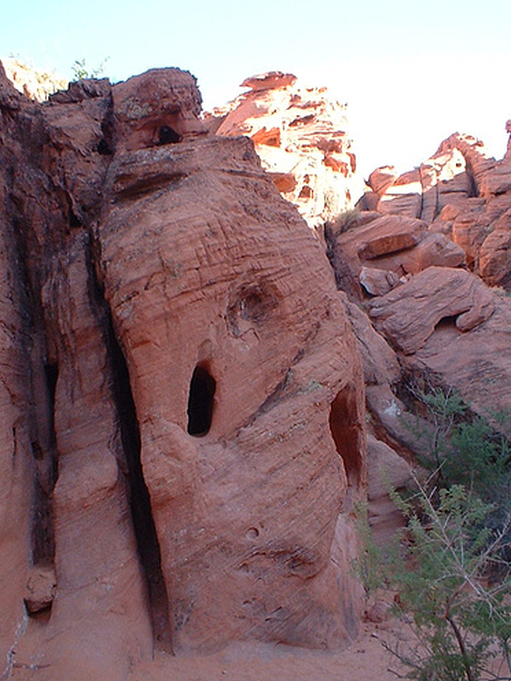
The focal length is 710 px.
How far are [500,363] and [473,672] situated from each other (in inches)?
308

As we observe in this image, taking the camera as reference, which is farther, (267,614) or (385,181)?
(385,181)

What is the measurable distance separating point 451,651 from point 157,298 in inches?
149

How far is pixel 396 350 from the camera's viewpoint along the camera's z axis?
12364 millimetres

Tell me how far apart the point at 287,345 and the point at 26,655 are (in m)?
3.80

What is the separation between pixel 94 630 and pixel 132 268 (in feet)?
10.3

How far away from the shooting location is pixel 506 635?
406 cm

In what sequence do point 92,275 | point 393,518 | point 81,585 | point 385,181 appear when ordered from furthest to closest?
point 385,181 → point 393,518 → point 92,275 → point 81,585

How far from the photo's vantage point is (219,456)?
6.60 m

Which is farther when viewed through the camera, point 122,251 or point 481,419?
point 481,419

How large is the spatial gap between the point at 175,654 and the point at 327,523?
1.90 meters

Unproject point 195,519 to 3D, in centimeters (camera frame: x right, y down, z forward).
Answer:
(-53, 160, 626)

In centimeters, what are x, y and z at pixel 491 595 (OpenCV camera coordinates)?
(135, 146, 397)

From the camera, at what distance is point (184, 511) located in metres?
6.25

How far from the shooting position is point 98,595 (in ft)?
19.5

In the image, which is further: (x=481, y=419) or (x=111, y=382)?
(x=481, y=419)

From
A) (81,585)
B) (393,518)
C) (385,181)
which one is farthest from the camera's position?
(385,181)

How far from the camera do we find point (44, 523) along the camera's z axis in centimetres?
653

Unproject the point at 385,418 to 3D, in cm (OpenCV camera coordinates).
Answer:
(208, 124, 1124)

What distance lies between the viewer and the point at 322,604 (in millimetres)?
6730

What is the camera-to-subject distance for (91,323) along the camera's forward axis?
6862 millimetres

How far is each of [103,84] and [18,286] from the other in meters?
3.36

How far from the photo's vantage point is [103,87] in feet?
29.7
